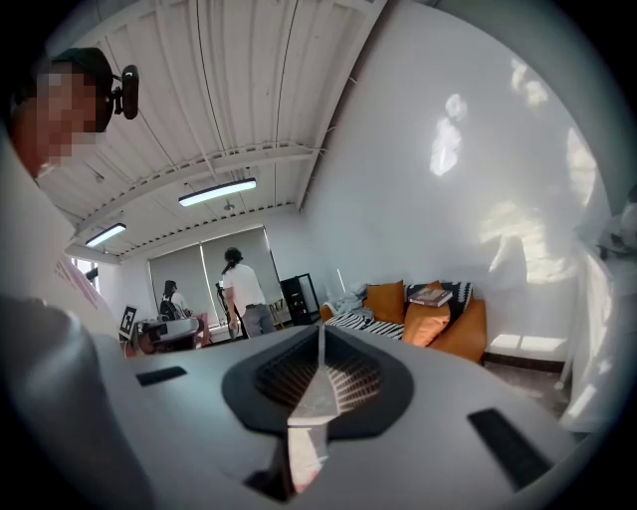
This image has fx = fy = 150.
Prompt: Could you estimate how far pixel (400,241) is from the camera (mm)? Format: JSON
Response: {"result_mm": 1228}

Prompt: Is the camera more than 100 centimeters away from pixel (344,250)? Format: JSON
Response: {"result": true}

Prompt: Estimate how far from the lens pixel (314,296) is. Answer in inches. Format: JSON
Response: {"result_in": 124.2}

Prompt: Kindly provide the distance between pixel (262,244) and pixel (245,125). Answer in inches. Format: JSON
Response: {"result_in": 104.1}

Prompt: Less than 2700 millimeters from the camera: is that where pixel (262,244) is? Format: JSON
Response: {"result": false}

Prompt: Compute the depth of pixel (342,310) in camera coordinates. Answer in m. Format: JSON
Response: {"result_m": 1.718}

